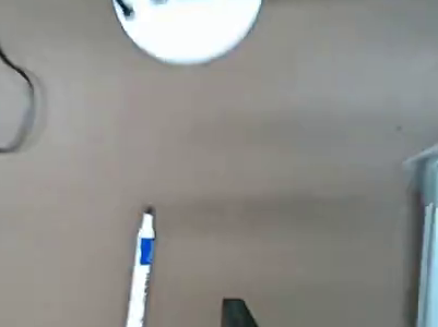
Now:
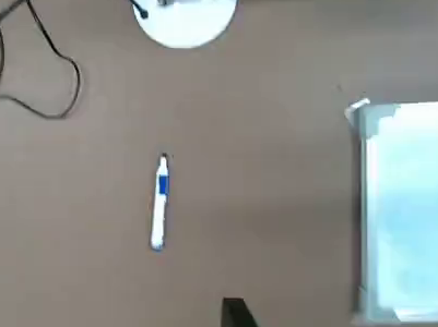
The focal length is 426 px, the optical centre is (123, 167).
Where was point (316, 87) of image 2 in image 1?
[367, 127]
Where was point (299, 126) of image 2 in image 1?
[340, 180]
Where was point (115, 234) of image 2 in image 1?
[77, 312]
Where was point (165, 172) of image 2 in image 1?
[150, 234]
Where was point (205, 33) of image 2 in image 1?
[215, 42]
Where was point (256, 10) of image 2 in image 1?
[289, 12]
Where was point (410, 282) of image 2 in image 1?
out of view
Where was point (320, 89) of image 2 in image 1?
[372, 130]
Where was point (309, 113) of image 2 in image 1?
[355, 163]
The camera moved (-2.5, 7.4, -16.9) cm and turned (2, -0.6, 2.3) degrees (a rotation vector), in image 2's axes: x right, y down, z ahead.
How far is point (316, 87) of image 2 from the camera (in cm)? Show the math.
Same point in image 1: (367, 127)
Lens distortion: small
Without the rotation = (367, 127) rotated by (-2, 0.6, -2.3) degrees = (371, 132)
Parallax in x = 371 - 316 = 55 px
Pixels from centre = 371 - 123 = 248 px
Depth = (focal length · move right - pixels from centre · move ahead) / parallax = (426 · (-2.5) - 248 · (-16.9)) / 55 = (-1065 - (-4191.2)) / 55 = 3126.2 / 55 = 56.8 cm
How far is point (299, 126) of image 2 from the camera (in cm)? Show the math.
Same point in image 1: (340, 180)
Lens distortion: small
Without the rotation = (340, 180) rotated by (-2, 0.6, -2.3) degrees = (347, 186)
Parallax in y = 186 - 126 = 60 px
Pixels from centre = 186 - 167 = 19 px
Depth = (focal length · move down - pixels from centre · move ahead) / parallax = (426 · 7.4 - 19 · (-16.9)) / 60 = (3152.4 - (-321.1)) / 60 = 3473.5 / 60 = 57.9 cm
